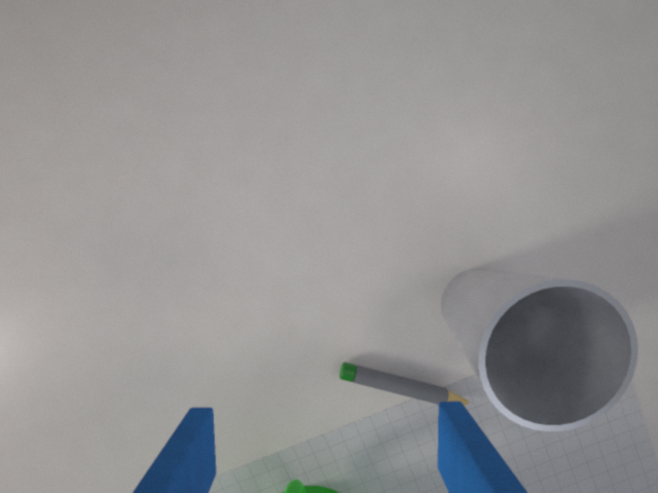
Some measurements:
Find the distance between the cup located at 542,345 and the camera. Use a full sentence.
The scene depth at the cup located at 542,345 is 20.2 cm.
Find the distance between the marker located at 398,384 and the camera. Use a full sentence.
The scene depth at the marker located at 398,384 is 23.3 cm.
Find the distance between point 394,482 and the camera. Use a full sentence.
The scene depth at point 394,482 is 25.4 cm.
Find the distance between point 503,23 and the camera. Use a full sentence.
The scene depth at point 503,23 is 21.8 cm.
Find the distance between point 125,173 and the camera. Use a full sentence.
The scene depth at point 125,173 is 22.8 cm.
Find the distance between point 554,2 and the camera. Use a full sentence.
The scene depth at point 554,2 is 21.6 cm.
